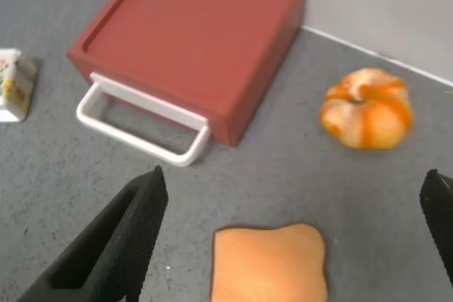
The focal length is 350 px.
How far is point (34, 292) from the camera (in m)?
0.072
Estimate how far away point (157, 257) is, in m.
0.383
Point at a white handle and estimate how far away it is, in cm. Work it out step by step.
Pixel: (106, 85)
Edges: (133, 145), (153, 97)
Span in the image = sqrt((153 - 133)**2 + (145 - 97)**2) = 52 px
Actual span ~ 5.7 cm
Depth = focal length * actual span / span in the image = 350 * 5.7 / 52 = 38.4 cm
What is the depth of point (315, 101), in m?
0.444
